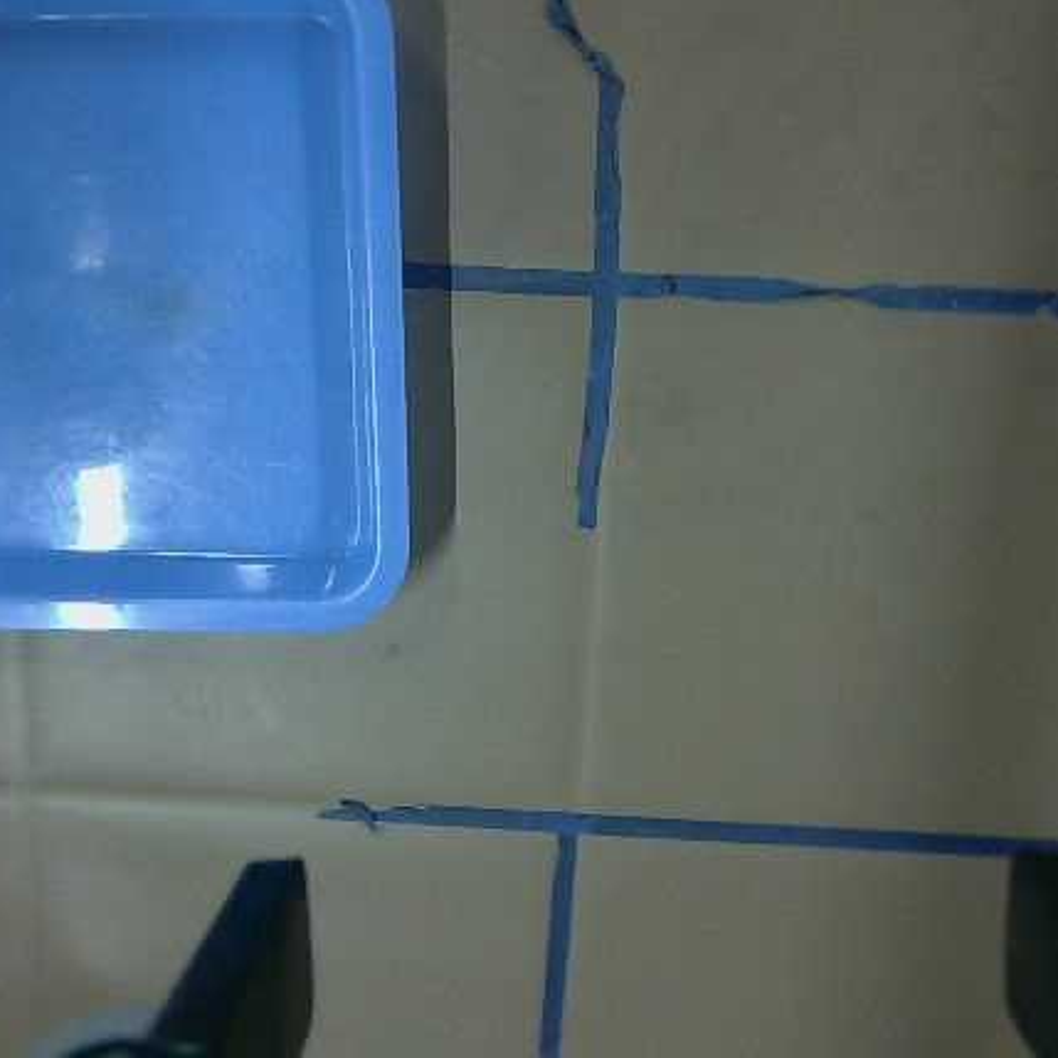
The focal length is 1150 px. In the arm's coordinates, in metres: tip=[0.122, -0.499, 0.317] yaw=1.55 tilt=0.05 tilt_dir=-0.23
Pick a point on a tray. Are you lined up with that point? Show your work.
Tray: at (87, 270)
Going straight down, the gripper lands at: (606, 478)
Offset right in the image ≈ -0.208 m
Offset up in the image ≈ 0.091 m
Image right, in the arm's axes = (cos(yaw), sin(yaw)) = (cos(1.55), sin(1.55)) = (0.021, 1.000)
Image up, in the arm's axes = (-sin(yaw), cos(yaw)) = (-1.000, 0.021)
Move = offset right * image right + offset up * image up = -0.208 * (0.021, 1.000) + 0.091 * (-1.000, 0.021) = (-0.095, -0.206) m
Goal = tip + move = (0.122, -0.499) + (-0.095, -0.206) = (0.027, -0.705) m
Distance to move = sqrt((-0.095)^2 + (-0.206)^2) = 0.227 m
Lined up (within 0.02 m)? 0.227 >= 0.02, so no
